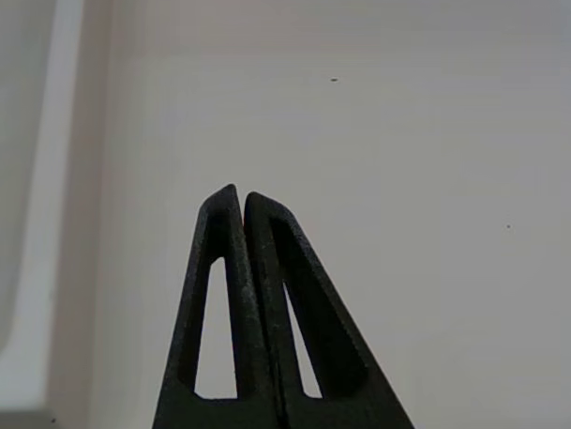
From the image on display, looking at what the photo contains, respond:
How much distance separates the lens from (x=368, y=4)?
39.7 centimetres

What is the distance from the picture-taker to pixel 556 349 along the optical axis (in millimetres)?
282

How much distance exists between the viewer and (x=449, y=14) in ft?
1.303

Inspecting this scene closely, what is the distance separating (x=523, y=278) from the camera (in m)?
0.300

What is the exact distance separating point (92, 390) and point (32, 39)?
22.5 centimetres

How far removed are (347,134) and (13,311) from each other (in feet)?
0.659

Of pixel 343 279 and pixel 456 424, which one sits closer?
pixel 456 424

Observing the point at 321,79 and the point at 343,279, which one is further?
the point at 321,79

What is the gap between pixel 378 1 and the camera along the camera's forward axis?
15.74 inches

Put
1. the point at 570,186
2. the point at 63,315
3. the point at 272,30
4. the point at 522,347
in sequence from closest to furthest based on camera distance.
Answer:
the point at 63,315 → the point at 522,347 → the point at 570,186 → the point at 272,30

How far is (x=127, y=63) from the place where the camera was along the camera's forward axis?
1.173 ft

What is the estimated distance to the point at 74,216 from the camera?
0.260 meters

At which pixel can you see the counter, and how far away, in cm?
[443,131], 34.6 cm

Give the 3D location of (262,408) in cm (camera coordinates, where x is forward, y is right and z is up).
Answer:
(7.8, -0.3, -2.5)

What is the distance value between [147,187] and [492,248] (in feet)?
0.577

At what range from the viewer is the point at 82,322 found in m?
0.251

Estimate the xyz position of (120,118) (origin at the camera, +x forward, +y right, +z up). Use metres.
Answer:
(0.336, -0.095, 0.055)

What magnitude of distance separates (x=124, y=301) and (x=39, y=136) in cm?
8.6
